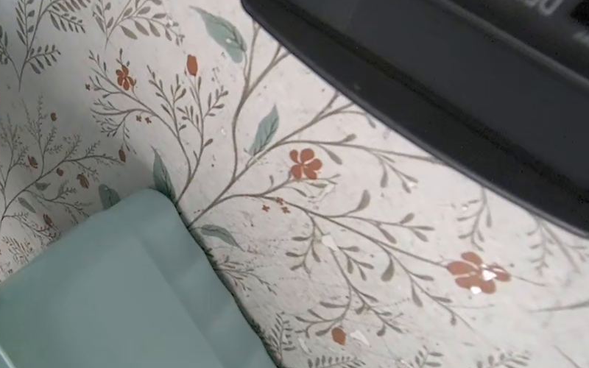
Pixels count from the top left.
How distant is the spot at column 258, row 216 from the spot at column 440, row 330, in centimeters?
9.2
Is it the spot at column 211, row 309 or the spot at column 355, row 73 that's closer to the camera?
spot at column 355, row 73
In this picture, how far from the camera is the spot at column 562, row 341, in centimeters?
23.2
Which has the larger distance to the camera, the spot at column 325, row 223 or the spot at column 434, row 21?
spot at column 325, row 223
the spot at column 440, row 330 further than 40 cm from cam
No
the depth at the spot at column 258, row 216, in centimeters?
26.8
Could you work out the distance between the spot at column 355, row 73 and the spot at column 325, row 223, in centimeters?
10.0
